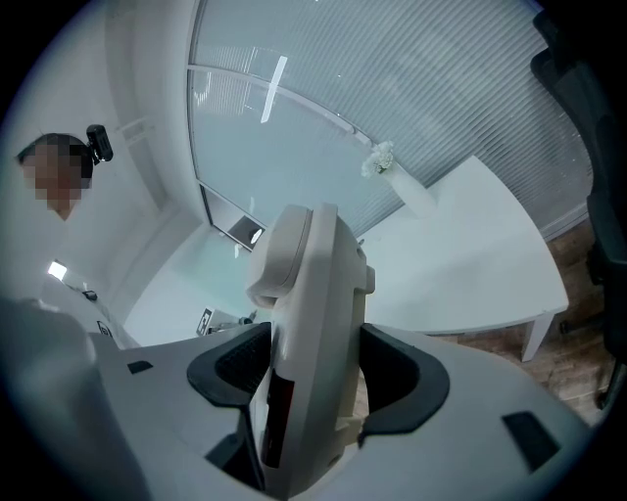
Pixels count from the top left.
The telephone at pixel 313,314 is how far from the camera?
73mm
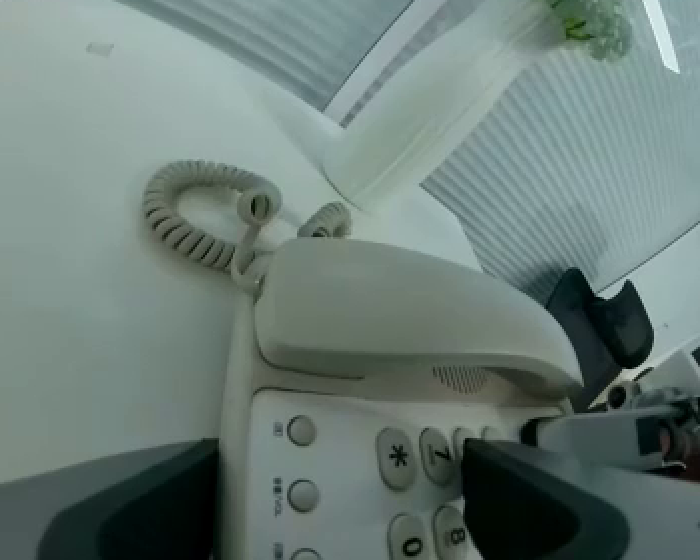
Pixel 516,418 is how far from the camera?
121mm
